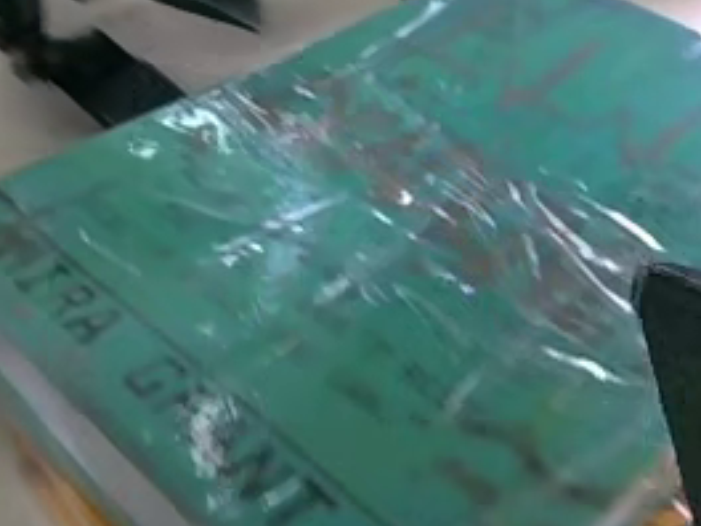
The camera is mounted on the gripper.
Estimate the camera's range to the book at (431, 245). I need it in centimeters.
Close to 24.3 cm.
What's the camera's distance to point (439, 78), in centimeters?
Looks like 29.3 cm.
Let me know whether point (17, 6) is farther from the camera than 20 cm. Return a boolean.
True
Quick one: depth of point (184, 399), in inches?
Point (184, 399) sits about 8.0 in away.
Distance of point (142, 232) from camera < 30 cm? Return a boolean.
True
